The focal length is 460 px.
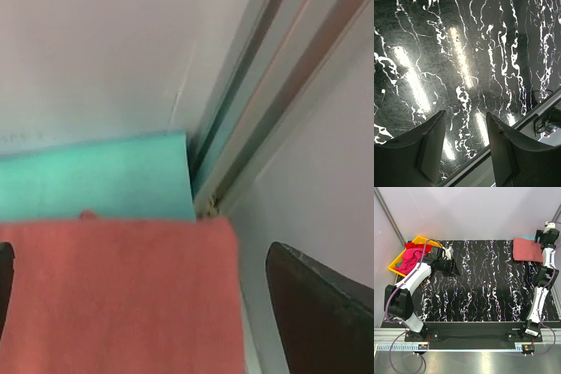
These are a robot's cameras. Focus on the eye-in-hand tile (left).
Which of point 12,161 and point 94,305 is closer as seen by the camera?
point 94,305

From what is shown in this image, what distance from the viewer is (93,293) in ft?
0.653

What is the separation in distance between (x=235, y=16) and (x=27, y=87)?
0.086 meters

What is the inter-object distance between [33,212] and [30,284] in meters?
0.041

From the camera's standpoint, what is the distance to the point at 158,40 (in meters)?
0.176

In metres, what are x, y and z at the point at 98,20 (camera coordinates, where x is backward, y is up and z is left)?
(-0.158, 0.058, 0.031)

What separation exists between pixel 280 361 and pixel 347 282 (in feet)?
0.496

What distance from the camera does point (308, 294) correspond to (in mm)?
117

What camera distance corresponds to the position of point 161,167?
24.4 centimetres

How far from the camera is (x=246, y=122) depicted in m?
0.192

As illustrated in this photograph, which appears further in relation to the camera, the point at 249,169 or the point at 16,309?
the point at 249,169

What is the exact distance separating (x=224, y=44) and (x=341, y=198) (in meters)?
0.075

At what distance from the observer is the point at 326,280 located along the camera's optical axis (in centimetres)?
11.2

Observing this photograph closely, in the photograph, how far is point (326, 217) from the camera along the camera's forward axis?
6.90 inches

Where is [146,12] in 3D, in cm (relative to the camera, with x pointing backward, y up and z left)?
(-16.0, 6.1, 1.4)

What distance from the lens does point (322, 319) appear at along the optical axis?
10.8 centimetres

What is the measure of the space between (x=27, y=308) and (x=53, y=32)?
0.113 meters

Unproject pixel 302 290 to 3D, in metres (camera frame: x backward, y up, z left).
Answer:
(-0.121, -0.027, -0.029)

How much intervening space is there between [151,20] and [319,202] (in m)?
0.090

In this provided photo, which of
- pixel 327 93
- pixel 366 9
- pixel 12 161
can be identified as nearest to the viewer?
pixel 366 9

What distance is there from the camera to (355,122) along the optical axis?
14.8cm

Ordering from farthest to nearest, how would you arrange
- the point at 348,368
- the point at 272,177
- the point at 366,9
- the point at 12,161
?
the point at 12,161 > the point at 272,177 > the point at 366,9 > the point at 348,368

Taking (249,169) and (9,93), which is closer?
(9,93)
